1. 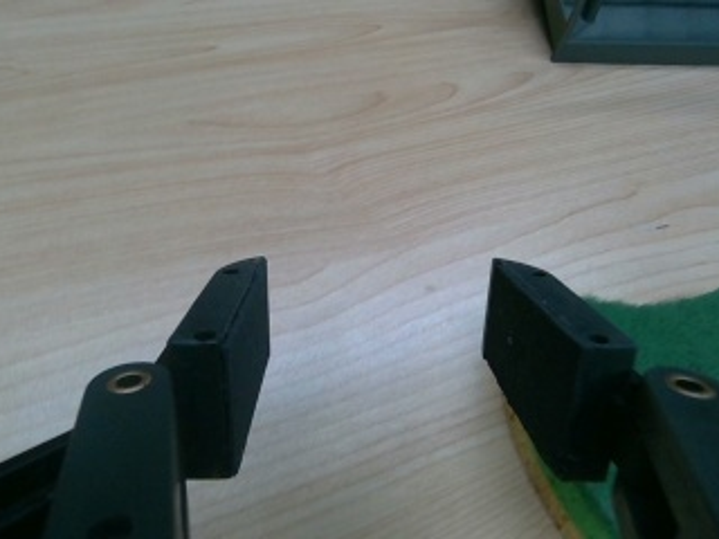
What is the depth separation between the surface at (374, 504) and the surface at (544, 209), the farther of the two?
Roughly 7.7 cm

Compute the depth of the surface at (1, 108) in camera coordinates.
Roughly 21.3 cm

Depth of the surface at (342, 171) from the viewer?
Roughly 21.8 cm

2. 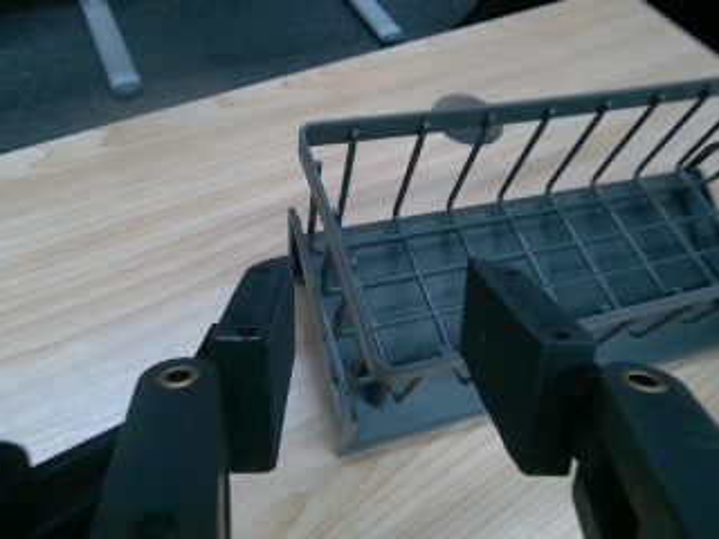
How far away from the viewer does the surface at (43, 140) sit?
Roughly 104.7 cm

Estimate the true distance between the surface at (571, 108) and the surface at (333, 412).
Roughly 16.2 cm

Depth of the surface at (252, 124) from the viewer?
Roughly 30.3 cm

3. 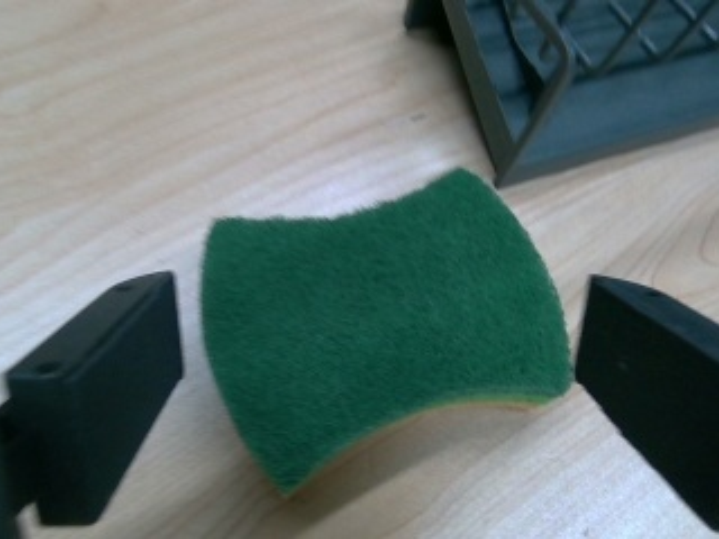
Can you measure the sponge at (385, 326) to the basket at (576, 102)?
Roughly 12.5 cm

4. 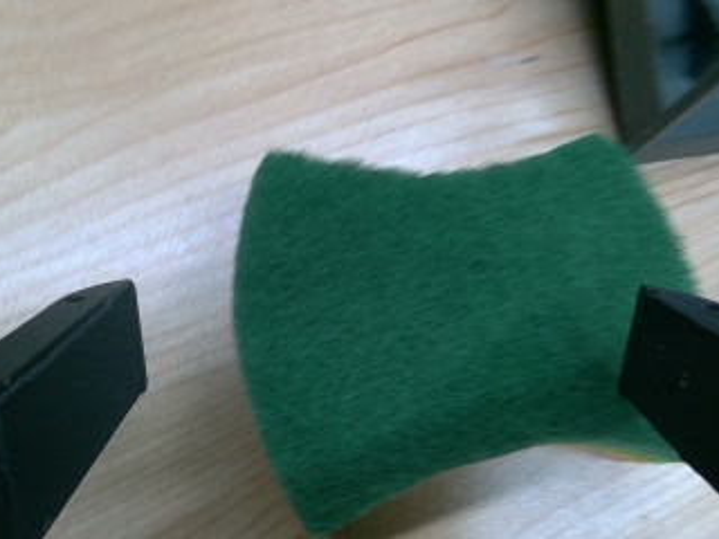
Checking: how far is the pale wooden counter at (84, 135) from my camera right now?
Roughly 12.6 cm

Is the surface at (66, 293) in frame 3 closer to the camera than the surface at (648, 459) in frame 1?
Nope

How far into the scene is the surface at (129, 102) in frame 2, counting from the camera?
Roughly 114.3 cm

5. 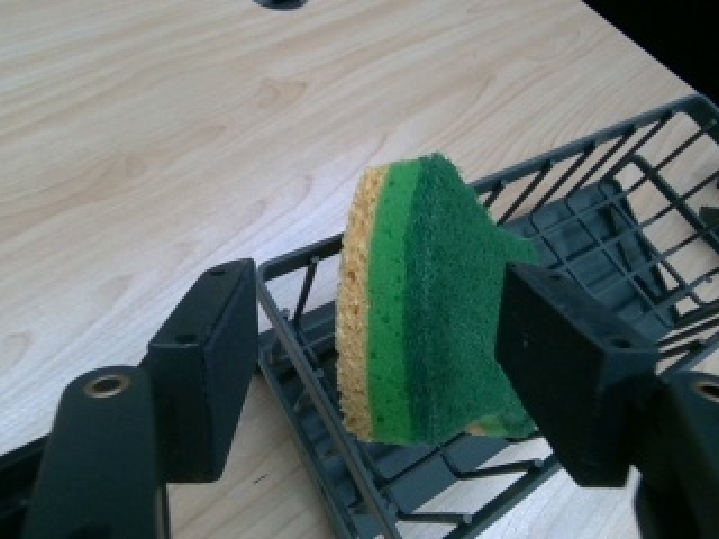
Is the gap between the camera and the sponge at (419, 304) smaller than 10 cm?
Nope

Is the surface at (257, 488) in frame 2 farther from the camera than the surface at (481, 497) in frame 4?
Yep

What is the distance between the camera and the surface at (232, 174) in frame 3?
Roughly 17.9 cm

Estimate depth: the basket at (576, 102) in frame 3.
Roughly 19.2 cm

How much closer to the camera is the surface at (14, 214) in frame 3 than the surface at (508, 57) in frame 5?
23.1 cm

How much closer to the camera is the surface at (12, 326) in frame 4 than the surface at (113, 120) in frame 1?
11.0 cm

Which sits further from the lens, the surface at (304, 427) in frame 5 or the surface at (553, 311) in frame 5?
The surface at (304, 427) in frame 5

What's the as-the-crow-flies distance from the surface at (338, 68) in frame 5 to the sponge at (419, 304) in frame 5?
Roughly 26.7 cm

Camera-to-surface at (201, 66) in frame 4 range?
Roughly 13.9 cm

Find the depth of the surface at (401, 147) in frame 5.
Roughly 31.9 cm

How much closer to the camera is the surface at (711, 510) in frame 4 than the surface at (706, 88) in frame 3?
8.6 cm

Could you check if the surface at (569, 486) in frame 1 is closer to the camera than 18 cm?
Yep

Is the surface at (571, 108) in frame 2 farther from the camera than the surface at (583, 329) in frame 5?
Yep

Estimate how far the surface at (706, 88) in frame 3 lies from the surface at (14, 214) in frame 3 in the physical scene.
Roughly 27.4 cm

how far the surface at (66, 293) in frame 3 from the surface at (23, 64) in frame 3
Roughly 10.5 cm

